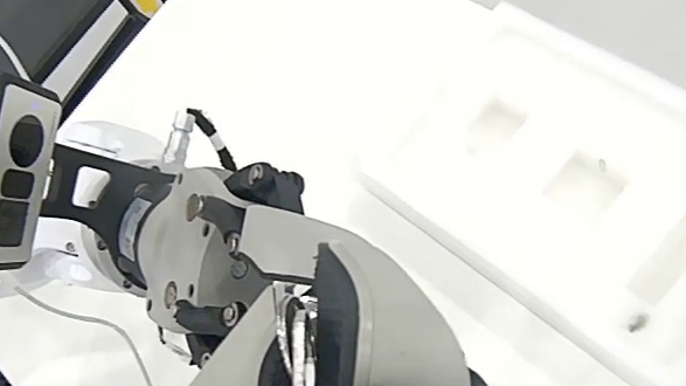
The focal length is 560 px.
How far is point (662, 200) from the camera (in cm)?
42.8
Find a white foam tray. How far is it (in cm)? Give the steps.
Position in the image: (638, 218)
Edges: (512, 295), (669, 83)
Span in the image = sqrt((669 - 512)^2 + (295 - 83)^2) = 264 px
True span: about 21.5 cm
Distance = focal length * true span / span in the image = 560 * 21.5 / 264 = 45.6 cm
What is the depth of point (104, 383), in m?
0.55
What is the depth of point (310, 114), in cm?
57.0
